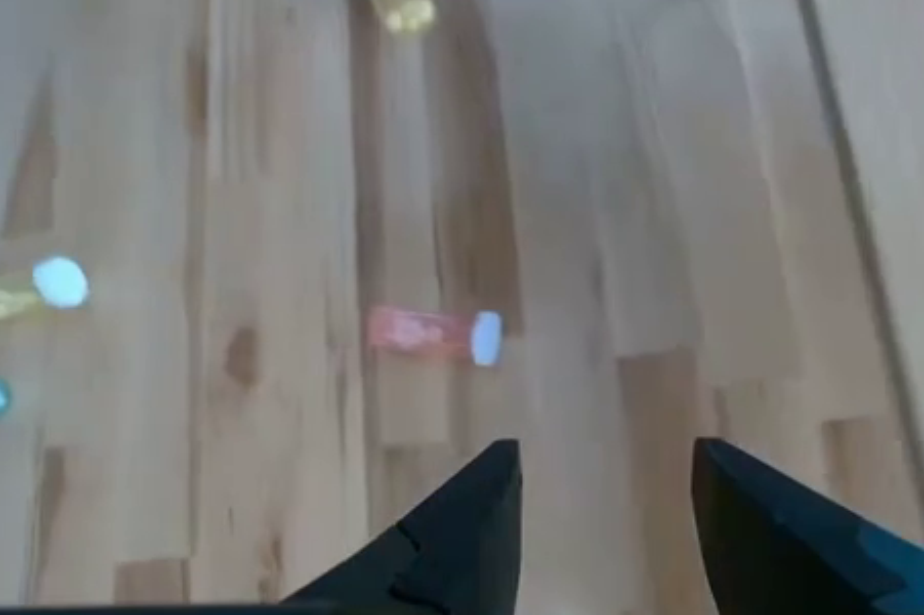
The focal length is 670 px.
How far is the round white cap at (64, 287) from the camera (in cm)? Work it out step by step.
Real size ≈ 2.9 cm
Opposite edges: (45, 259), (77, 306)
Size in the image = √((77 - 45)² + (306 - 259)²) = 57 px
Depth = focal length × real size / size in the image = 670 × 2.9 / 57 = 34.1 cm
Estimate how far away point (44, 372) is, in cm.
36.1
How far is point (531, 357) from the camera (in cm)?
33.9
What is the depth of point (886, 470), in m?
0.31
